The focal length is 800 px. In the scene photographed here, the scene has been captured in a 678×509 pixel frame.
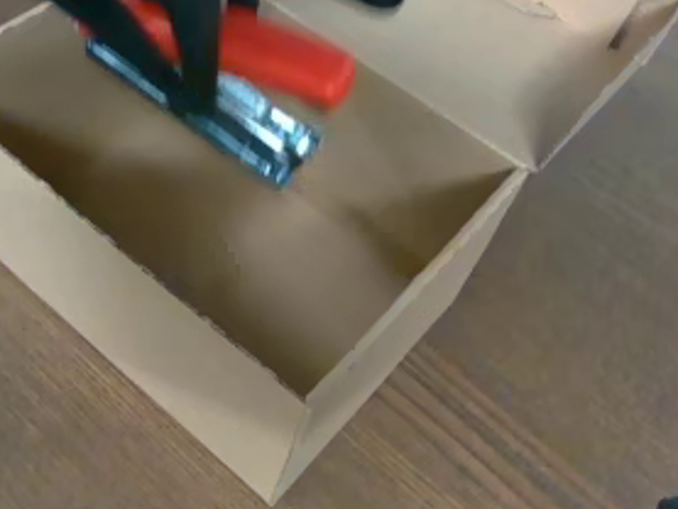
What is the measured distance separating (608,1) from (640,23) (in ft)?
0.062

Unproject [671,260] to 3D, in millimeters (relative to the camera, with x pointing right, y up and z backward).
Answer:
(171, -3, -426)

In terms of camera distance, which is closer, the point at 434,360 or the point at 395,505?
the point at 395,505

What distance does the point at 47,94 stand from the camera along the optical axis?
342mm

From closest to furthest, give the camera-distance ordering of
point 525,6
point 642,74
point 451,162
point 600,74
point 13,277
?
point 451,162
point 13,277
point 600,74
point 525,6
point 642,74

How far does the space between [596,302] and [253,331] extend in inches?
6.71

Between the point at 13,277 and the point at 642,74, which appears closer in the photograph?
the point at 13,277

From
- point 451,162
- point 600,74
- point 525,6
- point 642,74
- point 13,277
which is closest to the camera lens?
point 451,162

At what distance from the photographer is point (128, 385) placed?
1.103 feet

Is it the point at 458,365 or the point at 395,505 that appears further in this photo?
the point at 458,365

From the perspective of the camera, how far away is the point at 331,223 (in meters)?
0.401

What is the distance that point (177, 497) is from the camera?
31.5 centimetres

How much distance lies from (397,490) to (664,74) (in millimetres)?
325

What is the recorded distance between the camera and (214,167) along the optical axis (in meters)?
0.408

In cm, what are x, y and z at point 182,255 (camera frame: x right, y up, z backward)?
(-7.6, -0.1, -37.6)

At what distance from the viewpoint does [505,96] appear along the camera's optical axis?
339 mm

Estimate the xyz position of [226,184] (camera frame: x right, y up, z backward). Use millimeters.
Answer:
(-58, 36, -404)

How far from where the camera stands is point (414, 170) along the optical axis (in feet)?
1.128

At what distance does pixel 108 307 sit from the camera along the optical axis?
0.968 feet

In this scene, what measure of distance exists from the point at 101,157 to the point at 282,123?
15.0cm

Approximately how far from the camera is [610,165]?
0.457m

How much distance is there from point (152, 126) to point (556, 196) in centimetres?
22.0

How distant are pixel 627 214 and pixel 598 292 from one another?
58 millimetres
